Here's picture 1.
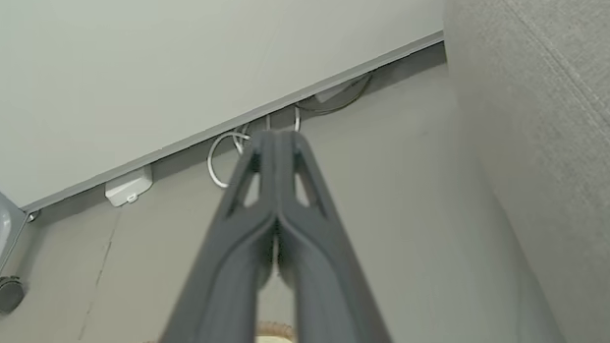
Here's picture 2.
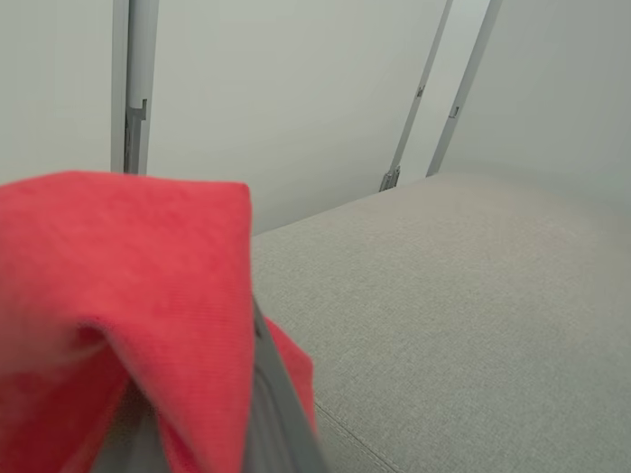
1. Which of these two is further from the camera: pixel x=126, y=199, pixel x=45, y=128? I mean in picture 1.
pixel x=126, y=199
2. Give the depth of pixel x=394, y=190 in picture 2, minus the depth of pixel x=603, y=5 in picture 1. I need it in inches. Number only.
28.5
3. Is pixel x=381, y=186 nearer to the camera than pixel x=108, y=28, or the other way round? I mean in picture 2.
pixel x=108, y=28
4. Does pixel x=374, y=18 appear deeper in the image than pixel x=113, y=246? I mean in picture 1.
No.
